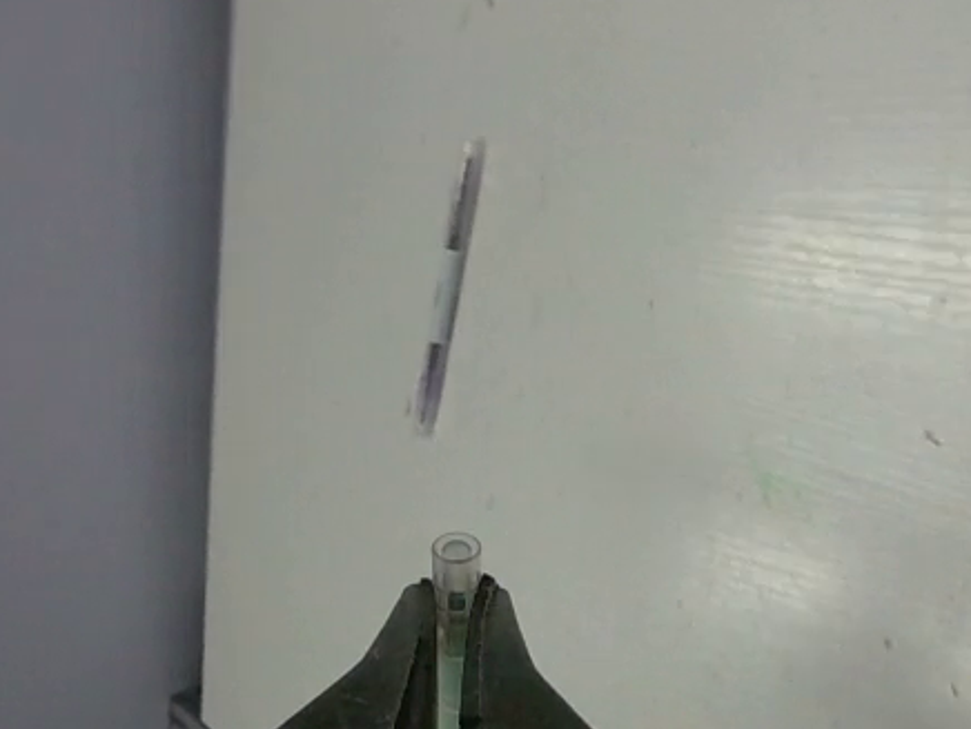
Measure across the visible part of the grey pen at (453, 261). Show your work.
Physical span ≈ 15.3 cm
Edges: (422, 433), (475, 141)
Span in the image = √((475 - 422)² + (433 - 141)²) = 297 px
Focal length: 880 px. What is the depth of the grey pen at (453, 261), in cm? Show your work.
Distance = focal length · physical span / span in the image = 880 · 15.3 / 297 = 45.3 cm
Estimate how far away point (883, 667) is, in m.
0.320
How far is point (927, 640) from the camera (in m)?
0.308
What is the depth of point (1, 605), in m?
0.620
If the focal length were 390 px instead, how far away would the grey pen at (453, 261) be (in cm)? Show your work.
Distance = focal length · physical span / span in the image = 390 · 15.3 / 297 = 20.1 cm
